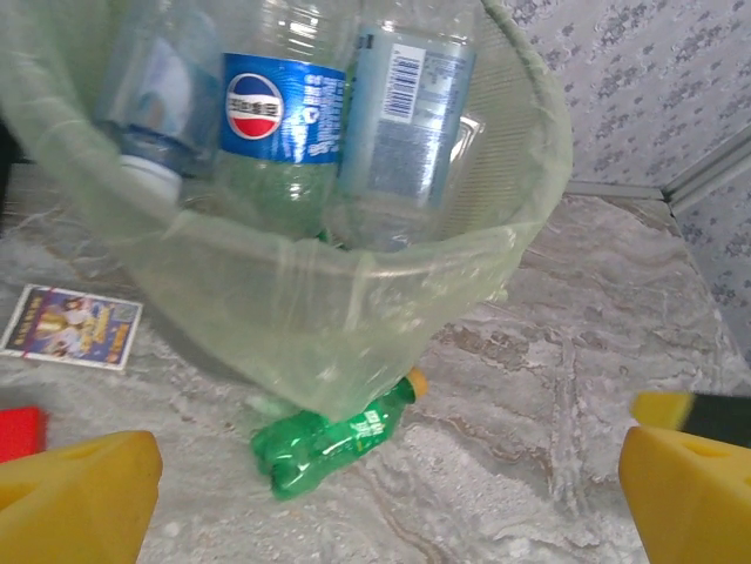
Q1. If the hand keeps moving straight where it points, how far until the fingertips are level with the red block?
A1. Estimated 174 millimetres.

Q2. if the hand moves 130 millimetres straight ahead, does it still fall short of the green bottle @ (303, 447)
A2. yes

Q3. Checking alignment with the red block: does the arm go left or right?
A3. Left!

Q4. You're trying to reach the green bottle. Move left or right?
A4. The answer is left.

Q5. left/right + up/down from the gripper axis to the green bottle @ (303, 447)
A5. You'd move 64 millimetres to the left and 196 millimetres down.

